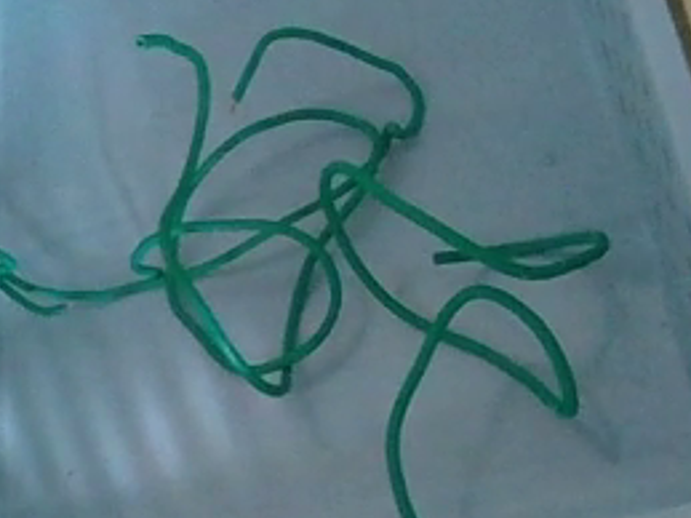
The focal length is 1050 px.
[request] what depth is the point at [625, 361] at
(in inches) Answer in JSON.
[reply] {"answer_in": 9.9}
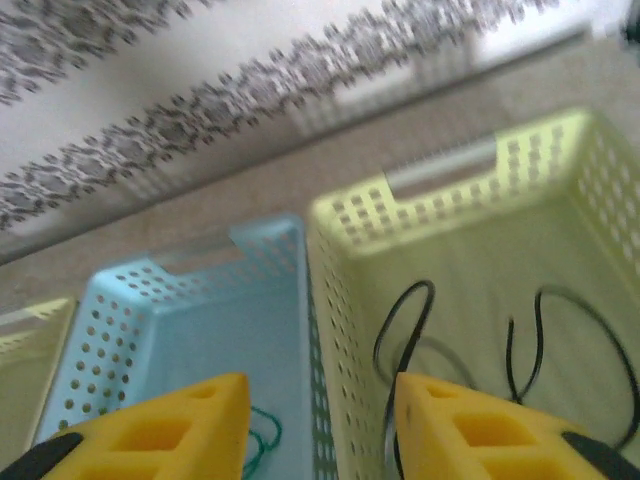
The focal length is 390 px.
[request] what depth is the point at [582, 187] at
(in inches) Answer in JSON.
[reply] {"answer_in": 11.5}
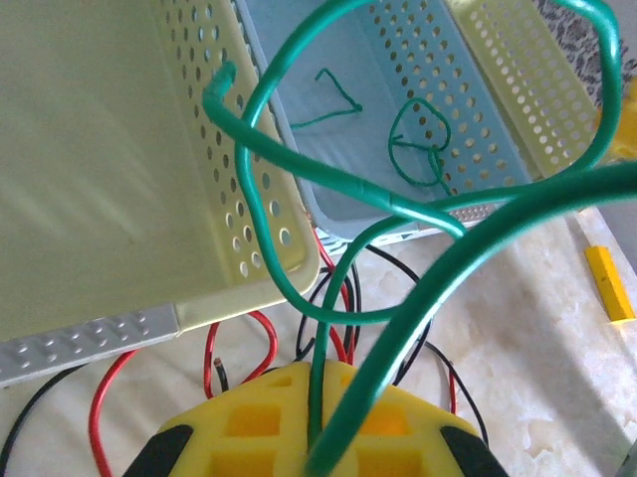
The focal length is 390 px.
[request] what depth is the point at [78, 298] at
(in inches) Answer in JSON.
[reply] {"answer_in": 7.5}
